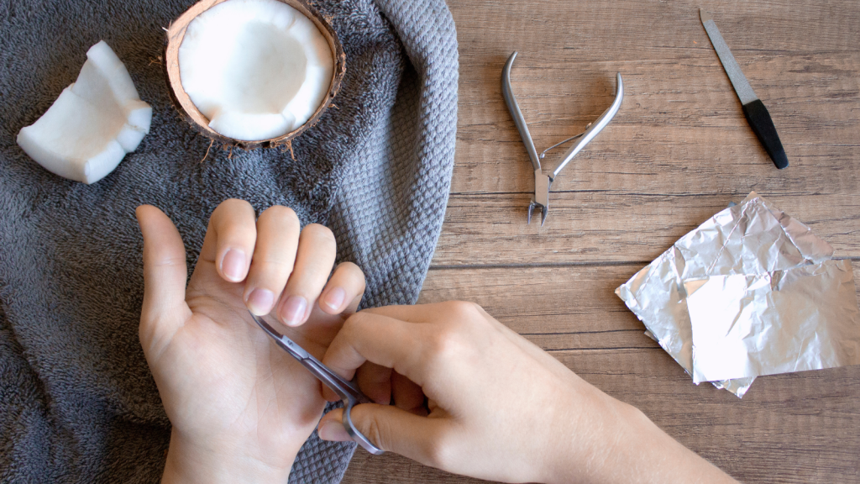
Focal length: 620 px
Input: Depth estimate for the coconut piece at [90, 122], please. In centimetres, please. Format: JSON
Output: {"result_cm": 34.6}
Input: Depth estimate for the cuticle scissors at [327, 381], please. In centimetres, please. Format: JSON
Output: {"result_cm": 27.7}
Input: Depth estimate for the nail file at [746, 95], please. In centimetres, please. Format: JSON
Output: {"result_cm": 38.1}
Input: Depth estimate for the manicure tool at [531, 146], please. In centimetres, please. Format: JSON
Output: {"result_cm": 36.5}
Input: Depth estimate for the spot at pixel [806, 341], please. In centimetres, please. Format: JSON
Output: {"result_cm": 35.7}
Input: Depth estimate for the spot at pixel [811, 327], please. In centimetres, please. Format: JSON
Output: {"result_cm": 35.8}
